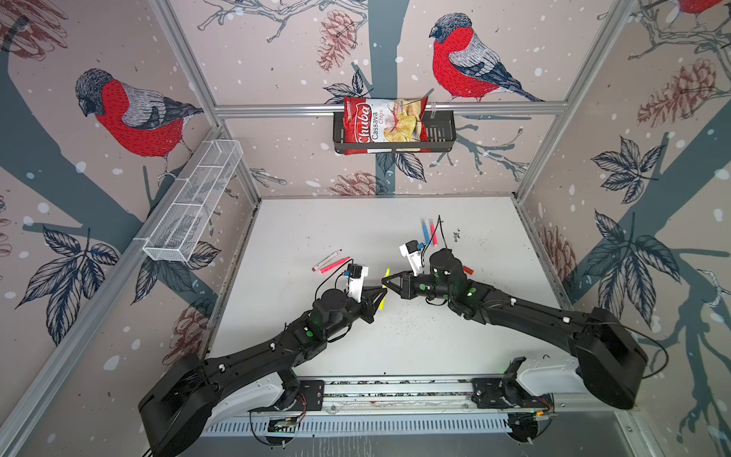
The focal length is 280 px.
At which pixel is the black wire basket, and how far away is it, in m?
(441, 126), 0.961 m
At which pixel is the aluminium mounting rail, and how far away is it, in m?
(344, 396), 0.757 m
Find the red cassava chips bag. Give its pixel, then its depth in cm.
(367, 119), 89.1 cm
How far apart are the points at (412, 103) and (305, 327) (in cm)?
71.2
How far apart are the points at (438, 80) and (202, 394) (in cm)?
99.5
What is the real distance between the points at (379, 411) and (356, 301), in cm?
30.6
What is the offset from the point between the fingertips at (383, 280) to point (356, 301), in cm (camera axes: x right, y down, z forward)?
-7.2, 3.5, -7.9
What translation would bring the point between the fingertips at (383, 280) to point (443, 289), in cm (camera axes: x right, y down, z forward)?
13.5, -0.9, -13.4
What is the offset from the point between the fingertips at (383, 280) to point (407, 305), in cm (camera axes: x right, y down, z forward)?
8.5, 11.2, 13.2
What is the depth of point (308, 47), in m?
0.84
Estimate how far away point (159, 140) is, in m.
0.74
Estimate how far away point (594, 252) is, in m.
0.84
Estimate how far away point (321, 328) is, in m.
0.61
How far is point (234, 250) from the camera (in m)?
1.11
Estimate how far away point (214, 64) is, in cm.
84.9
